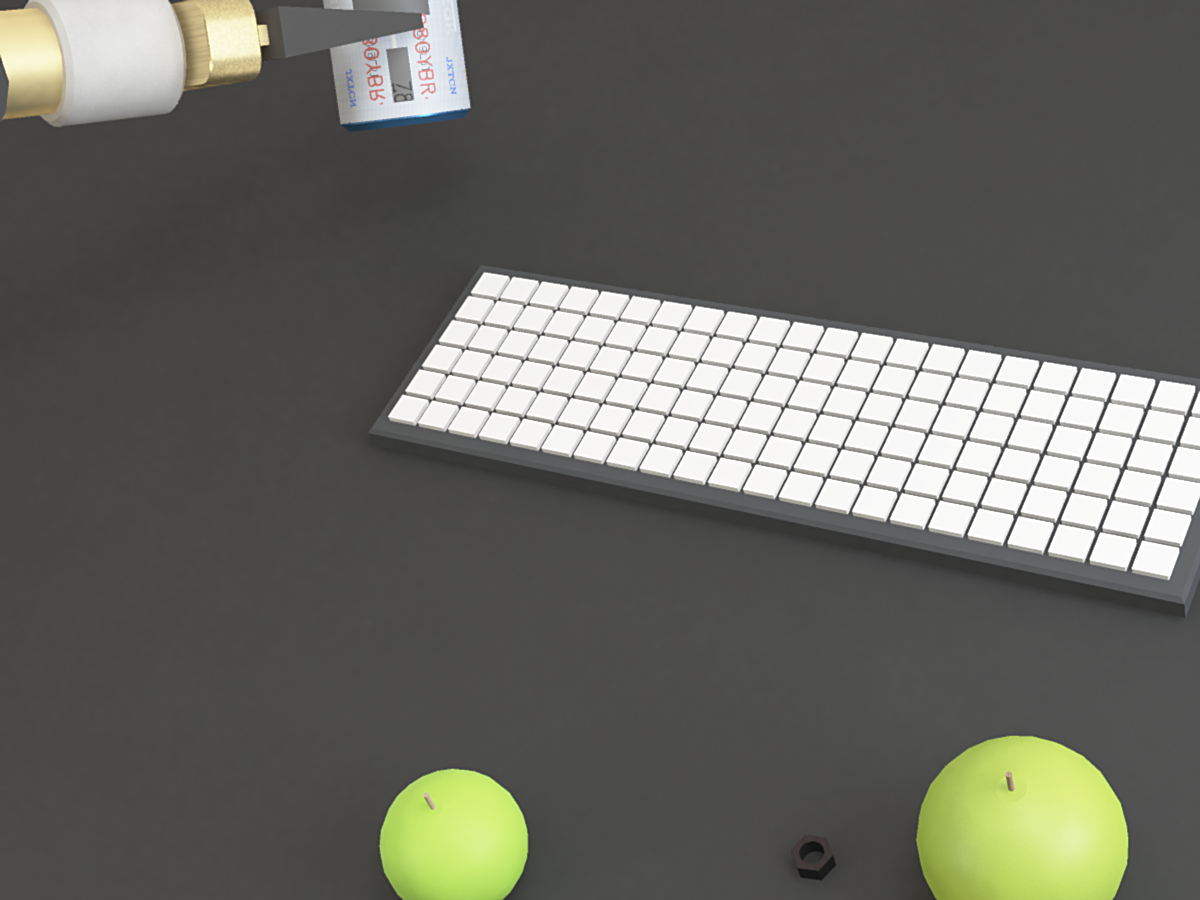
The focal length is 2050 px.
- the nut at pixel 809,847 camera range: 86 cm
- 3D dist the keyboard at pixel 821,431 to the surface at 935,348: 7 cm
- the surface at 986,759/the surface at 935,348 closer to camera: The surface at 986,759
